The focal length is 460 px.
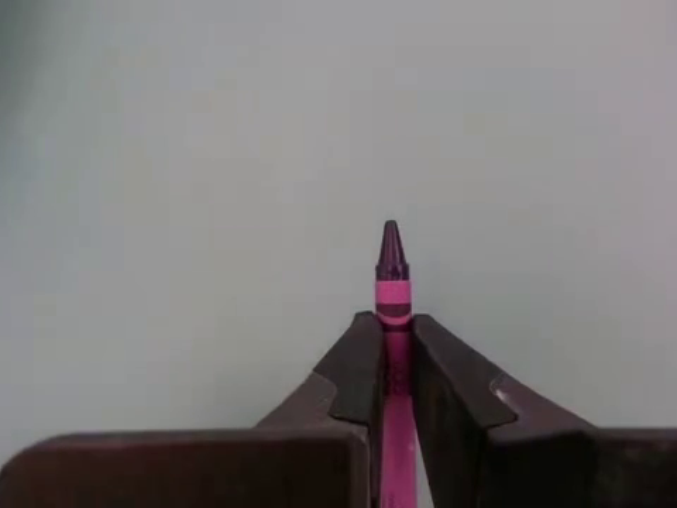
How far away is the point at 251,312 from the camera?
0.455 feet

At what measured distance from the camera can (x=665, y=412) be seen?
129mm

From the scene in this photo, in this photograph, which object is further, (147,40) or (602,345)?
(147,40)

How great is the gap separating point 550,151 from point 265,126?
95 millimetres

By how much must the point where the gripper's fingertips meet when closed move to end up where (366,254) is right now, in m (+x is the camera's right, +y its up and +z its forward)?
(-0.005, 0.020, 0.033)

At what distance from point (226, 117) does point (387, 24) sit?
6.6 cm

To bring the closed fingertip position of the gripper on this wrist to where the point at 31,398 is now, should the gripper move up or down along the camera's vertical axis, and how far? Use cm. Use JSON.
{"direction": "down", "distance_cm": 2.2}

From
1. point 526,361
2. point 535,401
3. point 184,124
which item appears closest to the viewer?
point 535,401

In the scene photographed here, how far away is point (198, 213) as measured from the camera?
0.481 ft

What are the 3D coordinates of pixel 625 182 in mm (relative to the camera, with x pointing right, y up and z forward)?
(94, 23, 146)

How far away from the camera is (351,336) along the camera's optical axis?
93 millimetres

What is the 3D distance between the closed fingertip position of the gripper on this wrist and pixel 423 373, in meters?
0.026

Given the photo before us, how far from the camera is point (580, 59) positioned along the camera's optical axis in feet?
0.514

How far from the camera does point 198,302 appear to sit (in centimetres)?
14.0

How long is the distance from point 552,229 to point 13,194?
0.173m

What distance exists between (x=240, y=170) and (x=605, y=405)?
133 millimetres

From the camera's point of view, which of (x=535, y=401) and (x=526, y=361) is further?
(x=526, y=361)

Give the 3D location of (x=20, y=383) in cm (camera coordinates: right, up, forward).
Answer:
(-9.3, -3.8, 13.5)

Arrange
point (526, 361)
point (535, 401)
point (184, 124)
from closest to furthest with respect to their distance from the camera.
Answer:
point (535, 401), point (526, 361), point (184, 124)

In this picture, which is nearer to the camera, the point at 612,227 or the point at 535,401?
the point at 535,401

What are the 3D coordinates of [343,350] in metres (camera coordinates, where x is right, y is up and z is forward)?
(0.001, -0.018, 0.084)

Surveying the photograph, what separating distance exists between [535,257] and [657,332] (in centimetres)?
4.3

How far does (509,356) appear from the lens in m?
0.134

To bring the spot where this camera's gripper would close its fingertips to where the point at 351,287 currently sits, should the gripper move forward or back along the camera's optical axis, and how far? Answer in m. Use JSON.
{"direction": "forward", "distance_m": 0.031}

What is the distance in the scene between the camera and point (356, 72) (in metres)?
0.157

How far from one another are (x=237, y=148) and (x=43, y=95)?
0.071m

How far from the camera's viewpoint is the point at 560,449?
3.9 centimetres
